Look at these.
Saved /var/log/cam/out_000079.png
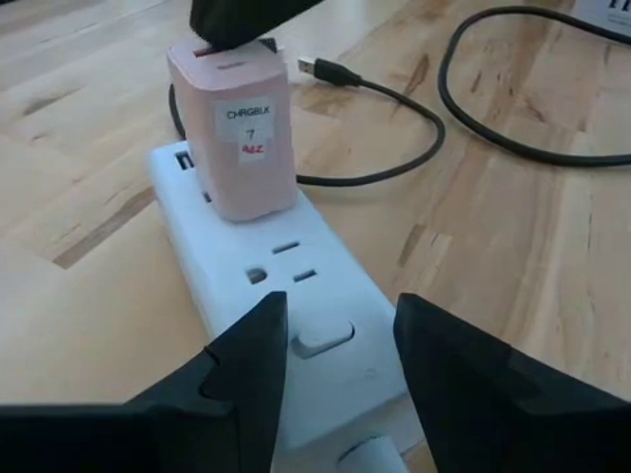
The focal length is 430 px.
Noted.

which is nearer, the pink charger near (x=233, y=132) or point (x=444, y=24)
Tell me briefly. The nearer one is the pink charger near (x=233, y=132).
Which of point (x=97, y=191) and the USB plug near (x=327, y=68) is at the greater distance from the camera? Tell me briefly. The USB plug near (x=327, y=68), I'd say.
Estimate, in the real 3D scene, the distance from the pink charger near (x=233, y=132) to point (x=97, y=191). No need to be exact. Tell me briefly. Estimated: 13 cm.
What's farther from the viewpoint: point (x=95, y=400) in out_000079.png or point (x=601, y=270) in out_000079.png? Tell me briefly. It's point (x=601, y=270) in out_000079.png.
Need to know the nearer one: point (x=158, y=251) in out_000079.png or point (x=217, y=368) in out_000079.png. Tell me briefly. Point (x=217, y=368) in out_000079.png is closest.
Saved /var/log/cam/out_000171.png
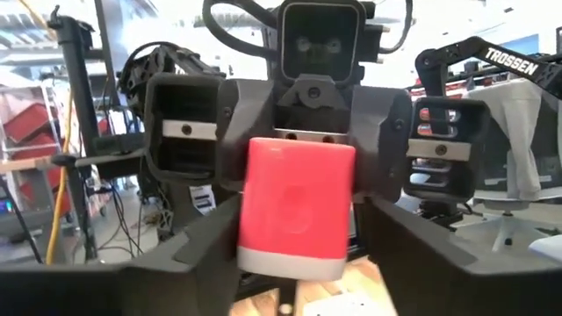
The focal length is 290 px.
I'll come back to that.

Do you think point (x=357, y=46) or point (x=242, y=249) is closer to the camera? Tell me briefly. Point (x=242, y=249) sits closer.
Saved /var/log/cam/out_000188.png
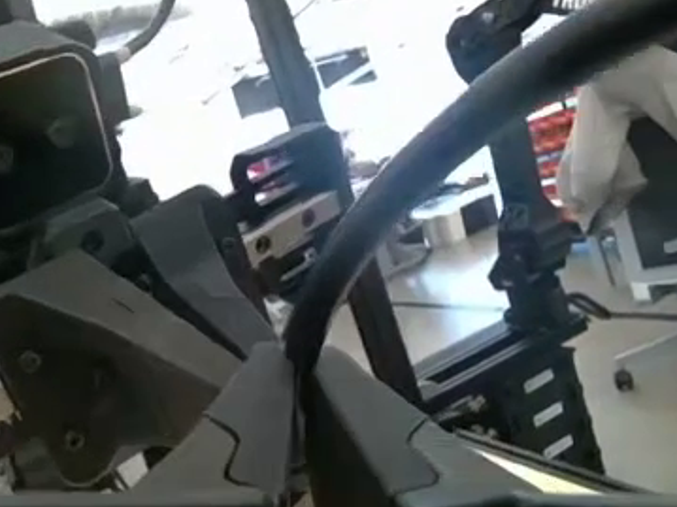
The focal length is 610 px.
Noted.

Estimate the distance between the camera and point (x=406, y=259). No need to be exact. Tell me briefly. About 488 cm from the camera.
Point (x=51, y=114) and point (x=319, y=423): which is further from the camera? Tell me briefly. The more distant is point (x=51, y=114).
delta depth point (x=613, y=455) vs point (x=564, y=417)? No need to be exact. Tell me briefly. Approximately 98 cm.
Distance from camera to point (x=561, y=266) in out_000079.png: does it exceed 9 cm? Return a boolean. True
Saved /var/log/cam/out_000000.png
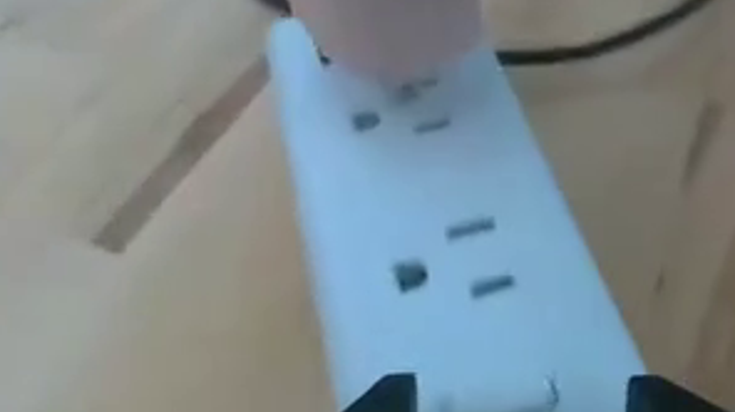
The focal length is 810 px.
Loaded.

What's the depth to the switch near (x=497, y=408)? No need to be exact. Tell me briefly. Around 11 cm.
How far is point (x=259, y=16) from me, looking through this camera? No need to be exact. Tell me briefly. 30 cm.
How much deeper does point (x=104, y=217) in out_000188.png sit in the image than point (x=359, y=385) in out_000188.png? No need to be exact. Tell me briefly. It's 8 cm deeper.
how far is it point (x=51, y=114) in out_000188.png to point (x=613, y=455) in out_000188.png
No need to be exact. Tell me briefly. 187 cm or so.
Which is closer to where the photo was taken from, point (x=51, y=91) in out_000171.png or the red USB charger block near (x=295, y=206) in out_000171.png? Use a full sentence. The nearer one is the red USB charger block near (x=295, y=206) in out_000171.png.
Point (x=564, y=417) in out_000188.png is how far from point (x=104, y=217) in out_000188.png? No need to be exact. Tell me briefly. About 71 cm.
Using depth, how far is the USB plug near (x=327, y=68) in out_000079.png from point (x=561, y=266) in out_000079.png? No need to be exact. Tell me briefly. It comes to 19 cm.
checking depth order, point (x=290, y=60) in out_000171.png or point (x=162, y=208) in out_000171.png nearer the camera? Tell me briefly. Point (x=290, y=60) in out_000171.png is the nearer one.
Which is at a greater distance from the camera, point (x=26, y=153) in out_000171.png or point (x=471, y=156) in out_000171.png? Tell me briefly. My answer is point (x=26, y=153) in out_000171.png.
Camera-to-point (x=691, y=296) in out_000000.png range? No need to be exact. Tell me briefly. 19 cm, roughly.
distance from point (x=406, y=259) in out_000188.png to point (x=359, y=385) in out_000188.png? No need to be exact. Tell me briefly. That's roughly 482 cm.
